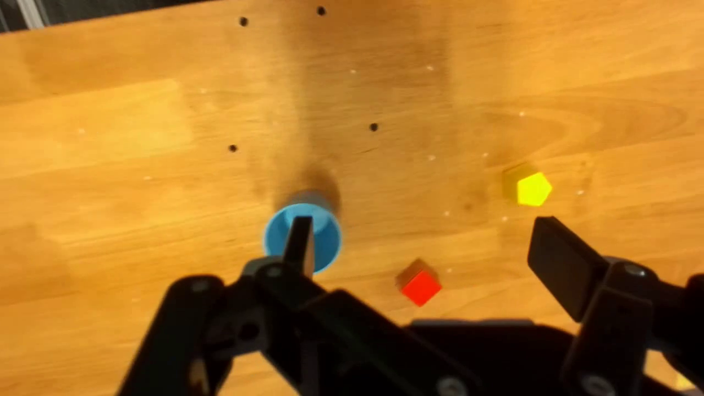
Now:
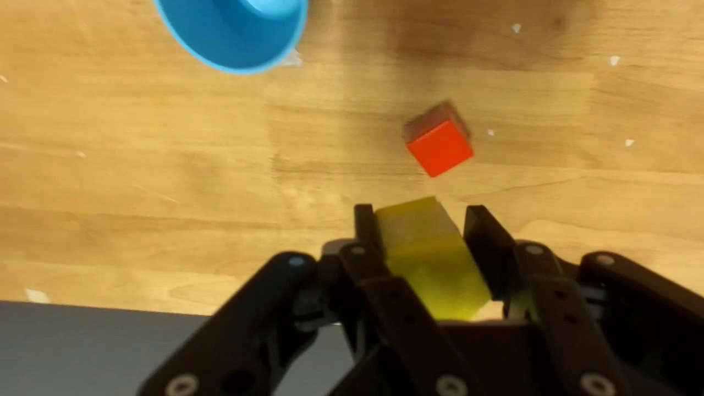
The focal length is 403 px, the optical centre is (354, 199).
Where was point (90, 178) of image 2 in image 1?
hidden
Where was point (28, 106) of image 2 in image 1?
[143, 314]
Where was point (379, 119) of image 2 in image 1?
[379, 276]
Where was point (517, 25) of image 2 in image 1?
[446, 212]
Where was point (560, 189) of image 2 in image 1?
[502, 296]
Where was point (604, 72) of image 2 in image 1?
[501, 226]
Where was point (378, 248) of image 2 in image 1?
moved
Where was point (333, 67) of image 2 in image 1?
[347, 252]
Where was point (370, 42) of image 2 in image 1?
[366, 234]
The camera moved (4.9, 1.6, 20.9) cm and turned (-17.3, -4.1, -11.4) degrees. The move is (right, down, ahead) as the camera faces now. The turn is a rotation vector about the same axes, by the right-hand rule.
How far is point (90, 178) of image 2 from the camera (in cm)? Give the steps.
In image 1: hidden, so can't triangulate
Estimated depth ~ 41.9 cm
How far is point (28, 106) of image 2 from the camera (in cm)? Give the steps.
In image 1: (143, 314)
Lens distortion: small
Corrected for the turn = (143, 314) rotated by (17.3, 4.1, 11.4) degrees = (177, 150)
Shift in x = 177 - 28 = 149 px
Pixels from centre = 177 - 354 = -177 px
Depth = (focal length * move right - pixels from centre * move ahead) / shift = (403 * 4.9 - (-177) * 20.9) / 149 = (1974.7 - (-3699.3)) / 149 = 5674 / 149 = 38.1 cm
